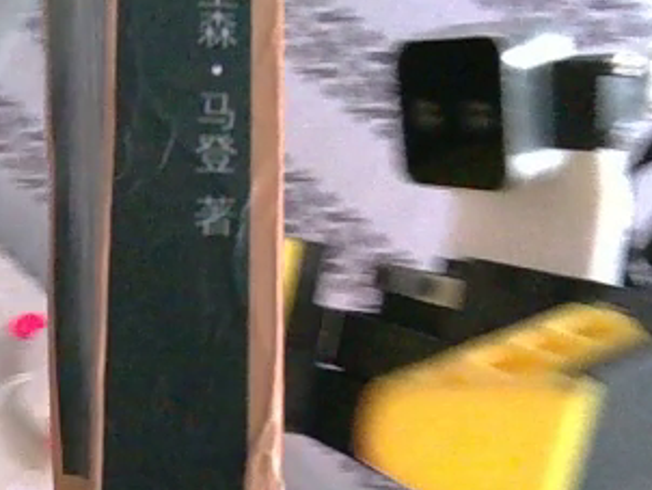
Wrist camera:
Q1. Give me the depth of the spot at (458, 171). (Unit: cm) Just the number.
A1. 25.1

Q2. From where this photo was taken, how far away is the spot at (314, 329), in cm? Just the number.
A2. 27.8

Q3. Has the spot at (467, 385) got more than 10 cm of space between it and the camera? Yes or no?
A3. yes

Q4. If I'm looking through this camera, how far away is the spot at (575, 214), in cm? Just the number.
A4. 23.9

